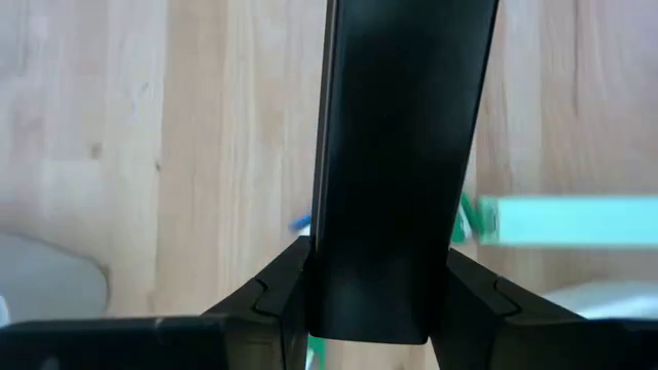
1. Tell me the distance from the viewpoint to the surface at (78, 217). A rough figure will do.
0.25 m
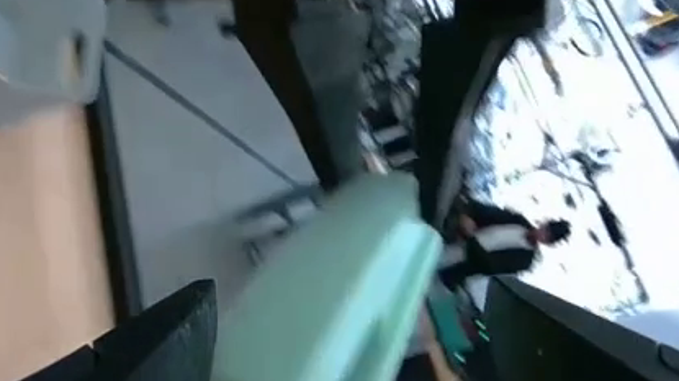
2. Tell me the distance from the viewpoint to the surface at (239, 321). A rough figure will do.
0.12 m
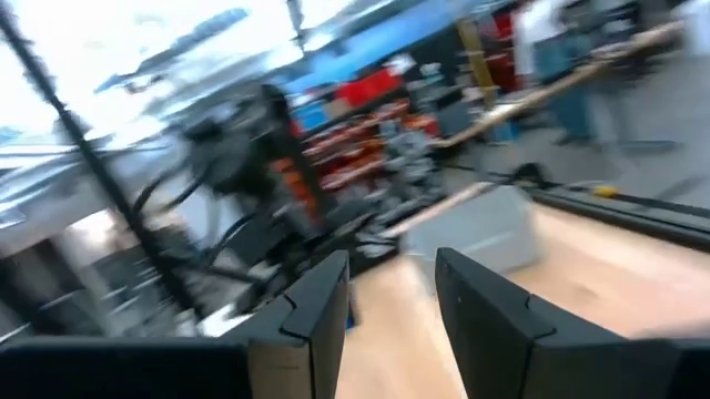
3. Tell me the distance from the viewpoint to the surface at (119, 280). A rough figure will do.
3.61 m
